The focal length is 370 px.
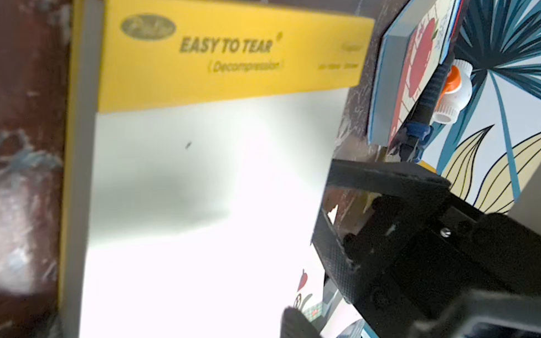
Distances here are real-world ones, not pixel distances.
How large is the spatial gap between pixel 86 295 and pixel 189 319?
39 millimetres

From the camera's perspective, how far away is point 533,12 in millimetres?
630

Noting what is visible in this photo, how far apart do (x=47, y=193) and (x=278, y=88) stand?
6.1 centimetres

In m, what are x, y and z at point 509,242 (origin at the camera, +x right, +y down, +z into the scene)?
(0.086, 0.024, 0.175)

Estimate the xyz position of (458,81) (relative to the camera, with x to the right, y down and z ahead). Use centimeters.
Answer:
(21.1, -10.2, 50.6)

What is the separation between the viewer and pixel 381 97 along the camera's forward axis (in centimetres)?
29.3

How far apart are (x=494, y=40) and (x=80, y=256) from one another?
2.365ft

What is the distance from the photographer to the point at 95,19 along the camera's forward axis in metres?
0.058

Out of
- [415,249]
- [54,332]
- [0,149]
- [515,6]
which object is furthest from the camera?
[515,6]

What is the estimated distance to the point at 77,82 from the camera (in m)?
0.066

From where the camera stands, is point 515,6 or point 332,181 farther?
point 515,6

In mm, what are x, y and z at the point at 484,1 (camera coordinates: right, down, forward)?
(314, -246, 649)

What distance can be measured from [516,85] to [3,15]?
73.8cm

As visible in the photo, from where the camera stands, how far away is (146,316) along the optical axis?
97mm

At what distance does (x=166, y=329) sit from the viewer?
10.6 cm

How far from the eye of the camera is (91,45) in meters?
0.060

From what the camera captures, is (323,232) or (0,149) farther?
(323,232)

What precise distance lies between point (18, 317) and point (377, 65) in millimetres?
254

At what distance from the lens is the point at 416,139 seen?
47.1 cm

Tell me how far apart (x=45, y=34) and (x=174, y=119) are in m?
0.030

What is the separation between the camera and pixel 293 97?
10.5cm

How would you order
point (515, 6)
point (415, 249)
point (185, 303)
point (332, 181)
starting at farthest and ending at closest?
point (515, 6), point (415, 249), point (332, 181), point (185, 303)

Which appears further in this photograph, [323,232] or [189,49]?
[323,232]
